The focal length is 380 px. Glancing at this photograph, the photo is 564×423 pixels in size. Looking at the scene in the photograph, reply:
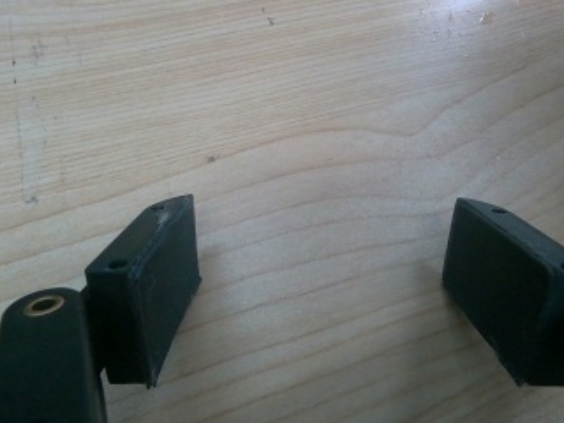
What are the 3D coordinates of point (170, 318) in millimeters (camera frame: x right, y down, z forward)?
(-23, 22, 78)

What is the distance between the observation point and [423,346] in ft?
0.34

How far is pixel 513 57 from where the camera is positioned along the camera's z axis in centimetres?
15.1

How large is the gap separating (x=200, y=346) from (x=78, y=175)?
0.07m

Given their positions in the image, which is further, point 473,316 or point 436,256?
point 436,256

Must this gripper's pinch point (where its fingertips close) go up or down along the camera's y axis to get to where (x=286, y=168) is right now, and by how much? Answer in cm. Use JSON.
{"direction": "up", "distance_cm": 2.2}

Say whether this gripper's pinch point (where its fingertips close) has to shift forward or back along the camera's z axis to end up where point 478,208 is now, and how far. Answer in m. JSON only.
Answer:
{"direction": "back", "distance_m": 0.027}

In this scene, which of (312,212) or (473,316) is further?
(312,212)

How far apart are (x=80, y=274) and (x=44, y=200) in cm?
3.0

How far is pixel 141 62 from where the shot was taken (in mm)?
150

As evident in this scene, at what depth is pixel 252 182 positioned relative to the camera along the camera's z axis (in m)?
0.13

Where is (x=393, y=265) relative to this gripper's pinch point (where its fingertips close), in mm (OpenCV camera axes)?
(23, 9, 2)

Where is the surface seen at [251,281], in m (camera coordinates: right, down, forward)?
(-0.009, 0.020, 0.113)

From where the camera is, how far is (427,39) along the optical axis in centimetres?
15.6

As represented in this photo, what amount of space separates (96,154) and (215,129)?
0.135ft

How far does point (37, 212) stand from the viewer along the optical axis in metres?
0.12

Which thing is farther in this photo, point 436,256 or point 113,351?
point 436,256

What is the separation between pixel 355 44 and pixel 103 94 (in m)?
0.10

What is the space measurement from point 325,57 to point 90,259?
0.11 m

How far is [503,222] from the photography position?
8.0 cm

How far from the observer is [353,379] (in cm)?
10.2

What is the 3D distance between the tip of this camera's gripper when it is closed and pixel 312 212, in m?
0.01

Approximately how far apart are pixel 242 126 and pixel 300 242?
4.8 cm

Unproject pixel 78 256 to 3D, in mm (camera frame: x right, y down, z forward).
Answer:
(-61, 13, 115)

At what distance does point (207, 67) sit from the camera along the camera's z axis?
0.15 meters

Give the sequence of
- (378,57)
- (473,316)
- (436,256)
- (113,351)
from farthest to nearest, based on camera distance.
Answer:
(378,57)
(436,256)
(473,316)
(113,351)

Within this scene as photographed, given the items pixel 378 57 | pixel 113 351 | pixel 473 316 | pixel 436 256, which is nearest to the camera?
pixel 113 351
